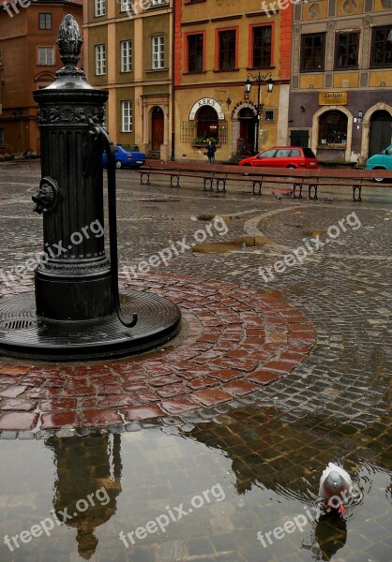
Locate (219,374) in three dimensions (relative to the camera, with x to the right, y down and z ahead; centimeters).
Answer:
(19, 74, 485)

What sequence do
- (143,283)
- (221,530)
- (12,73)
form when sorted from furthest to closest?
(12,73), (143,283), (221,530)

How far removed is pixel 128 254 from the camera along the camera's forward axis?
31.7ft

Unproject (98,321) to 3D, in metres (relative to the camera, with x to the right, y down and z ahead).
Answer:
(-0.89, 0.37, 5.61)

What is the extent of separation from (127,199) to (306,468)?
15254 millimetres

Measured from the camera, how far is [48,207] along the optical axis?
550cm

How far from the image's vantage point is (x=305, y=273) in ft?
27.7

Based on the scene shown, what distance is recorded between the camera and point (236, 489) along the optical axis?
10.9 feet

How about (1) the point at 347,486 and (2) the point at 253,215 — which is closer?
(1) the point at 347,486

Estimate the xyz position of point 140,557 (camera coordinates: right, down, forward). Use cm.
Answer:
(-25, 126, 280)

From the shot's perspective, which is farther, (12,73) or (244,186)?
(12,73)

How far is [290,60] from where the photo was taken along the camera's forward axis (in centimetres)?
3191

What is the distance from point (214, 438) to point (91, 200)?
104 inches

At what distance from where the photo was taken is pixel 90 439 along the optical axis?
12.5ft

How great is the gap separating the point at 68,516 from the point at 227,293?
4389 millimetres

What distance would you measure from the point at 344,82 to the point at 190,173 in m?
12.0

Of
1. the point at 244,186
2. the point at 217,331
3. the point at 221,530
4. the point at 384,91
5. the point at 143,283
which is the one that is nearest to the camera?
the point at 221,530

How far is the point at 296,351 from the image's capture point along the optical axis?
17.6 feet

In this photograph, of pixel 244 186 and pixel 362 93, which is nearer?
pixel 244 186

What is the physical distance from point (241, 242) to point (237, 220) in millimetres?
2916

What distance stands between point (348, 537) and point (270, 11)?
32963 millimetres

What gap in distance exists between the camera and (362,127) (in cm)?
3042

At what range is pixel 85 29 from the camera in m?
40.7
